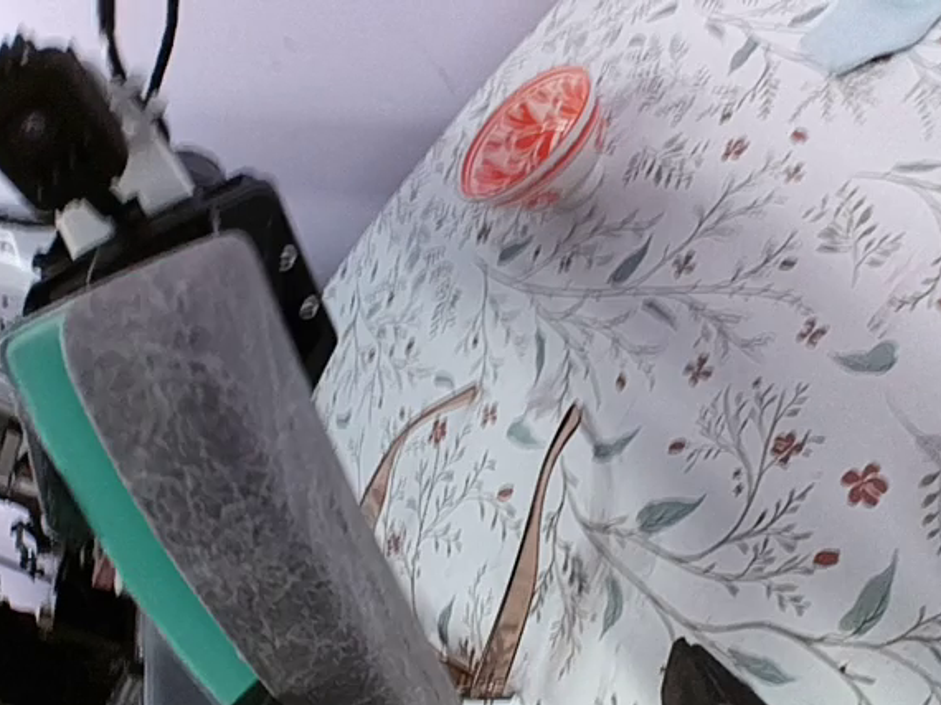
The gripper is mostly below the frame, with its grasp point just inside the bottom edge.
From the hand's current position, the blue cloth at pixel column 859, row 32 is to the right.
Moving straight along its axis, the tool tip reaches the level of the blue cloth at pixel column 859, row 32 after 22.3 cm.
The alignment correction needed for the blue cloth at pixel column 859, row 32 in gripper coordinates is 20.8 cm right and 17.6 cm up.
